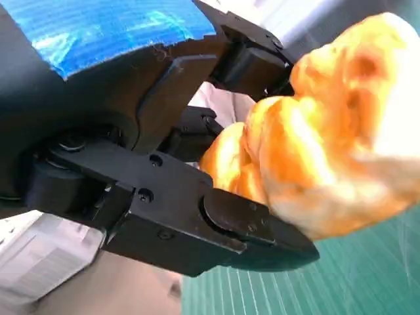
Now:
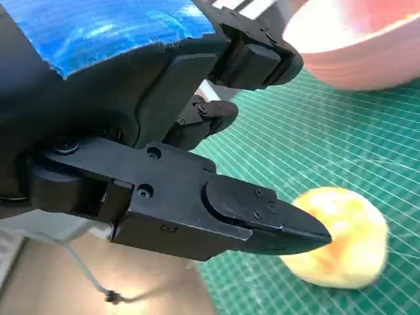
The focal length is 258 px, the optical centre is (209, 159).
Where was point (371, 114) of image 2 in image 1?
out of view
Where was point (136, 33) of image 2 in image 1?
on the gripper
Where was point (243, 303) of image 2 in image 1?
out of view
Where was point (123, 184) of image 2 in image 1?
on the gripper
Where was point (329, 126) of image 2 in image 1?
out of view
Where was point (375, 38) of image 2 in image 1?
out of view
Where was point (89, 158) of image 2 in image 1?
on the gripper
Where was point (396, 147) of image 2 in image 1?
out of view
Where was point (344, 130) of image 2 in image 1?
out of view
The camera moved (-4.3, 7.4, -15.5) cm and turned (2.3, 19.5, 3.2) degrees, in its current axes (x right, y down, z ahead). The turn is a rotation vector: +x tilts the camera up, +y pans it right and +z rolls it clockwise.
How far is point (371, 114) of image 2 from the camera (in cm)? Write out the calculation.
Match in image 1: out of view, so can't triangulate
Depth by eye ≈ 27.6 cm
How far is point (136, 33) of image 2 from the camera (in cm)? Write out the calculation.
Match in image 1: it moves with the camera, so can't triangulate
Depth by eye ≈ 5.7 cm
